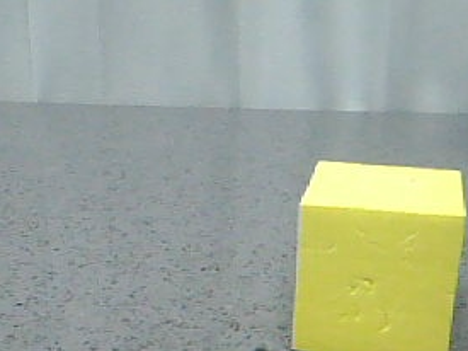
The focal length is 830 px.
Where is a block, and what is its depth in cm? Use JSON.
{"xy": [380, 227], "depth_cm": 30.3}
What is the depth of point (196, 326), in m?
0.351
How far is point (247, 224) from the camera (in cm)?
47.0
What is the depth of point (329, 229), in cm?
30.8
